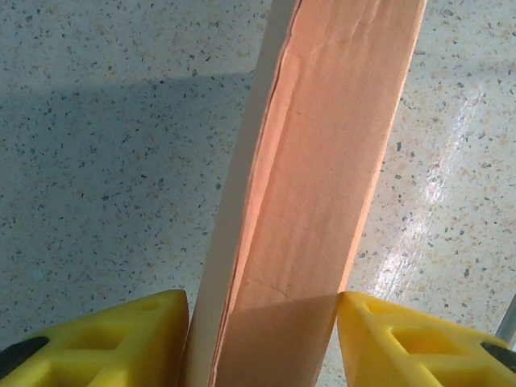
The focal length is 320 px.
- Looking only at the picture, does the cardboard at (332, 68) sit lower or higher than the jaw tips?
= higher
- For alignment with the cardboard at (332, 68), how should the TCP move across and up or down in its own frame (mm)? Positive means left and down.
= [-19, -64]
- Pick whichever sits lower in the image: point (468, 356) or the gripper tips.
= point (468, 356)
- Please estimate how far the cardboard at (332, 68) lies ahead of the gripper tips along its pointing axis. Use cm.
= 2.4
